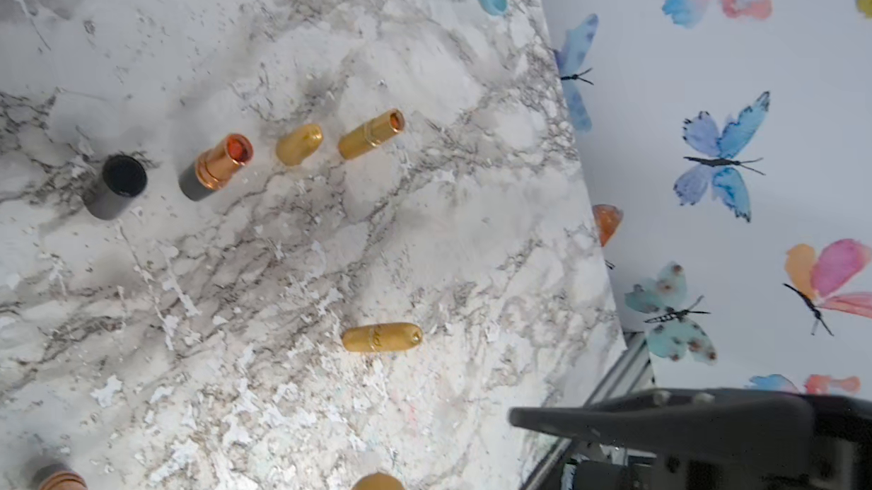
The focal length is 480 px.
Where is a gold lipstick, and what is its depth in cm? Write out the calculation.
Pixel: (370, 136)
Edge pixels: (339, 150), (404, 118)
Span in the image = √((404 − 339)² + (150 − 118)²) = 72 px
Actual span ≈ 5.7 cm
Depth = focal length × actual span ÷ span in the image = 480 × 5.7 ÷ 72 = 38.0 cm
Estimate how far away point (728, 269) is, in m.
0.637
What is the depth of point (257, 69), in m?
0.331
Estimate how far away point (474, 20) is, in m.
0.506
